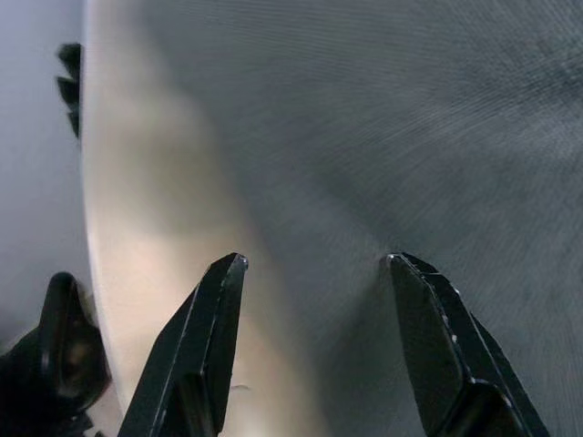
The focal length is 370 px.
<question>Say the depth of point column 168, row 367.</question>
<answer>About 6.7 cm.</answer>
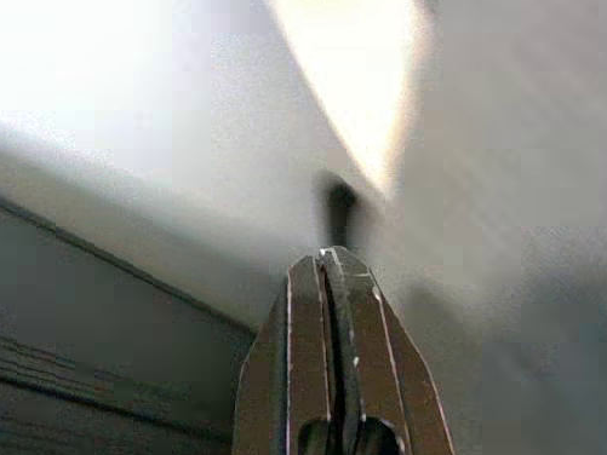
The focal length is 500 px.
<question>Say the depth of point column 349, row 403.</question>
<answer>About 7.1 cm.</answer>
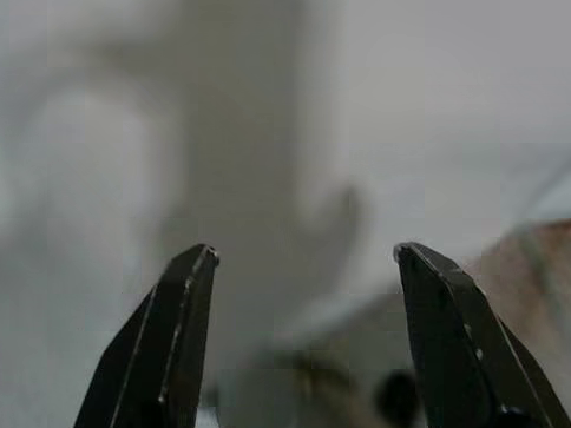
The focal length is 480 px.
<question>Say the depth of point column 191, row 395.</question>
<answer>About 8.5 cm.</answer>
